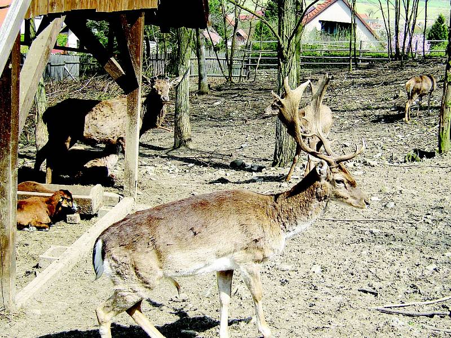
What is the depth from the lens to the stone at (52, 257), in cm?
720.5
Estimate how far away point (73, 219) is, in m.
9.250
